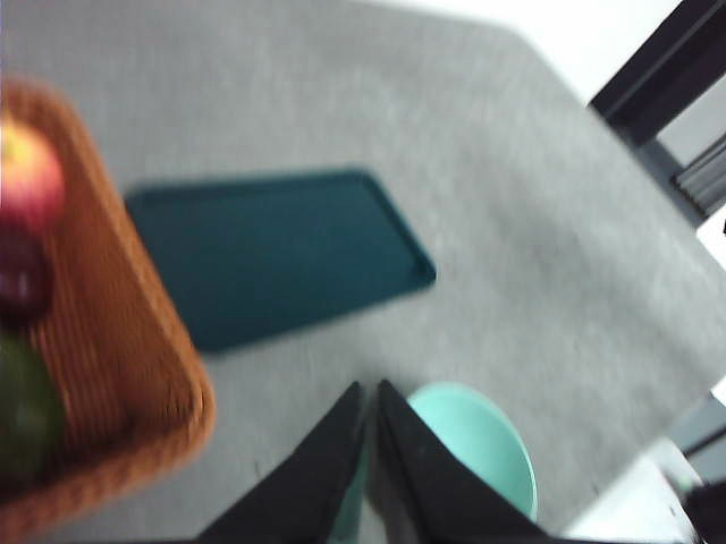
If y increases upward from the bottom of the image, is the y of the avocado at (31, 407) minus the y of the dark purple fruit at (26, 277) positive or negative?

Negative

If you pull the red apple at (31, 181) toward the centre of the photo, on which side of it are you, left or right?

Right

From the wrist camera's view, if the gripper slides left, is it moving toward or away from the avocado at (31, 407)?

Toward

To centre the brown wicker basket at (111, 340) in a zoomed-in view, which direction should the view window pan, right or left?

Left

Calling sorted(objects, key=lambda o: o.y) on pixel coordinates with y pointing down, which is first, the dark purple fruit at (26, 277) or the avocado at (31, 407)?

The dark purple fruit

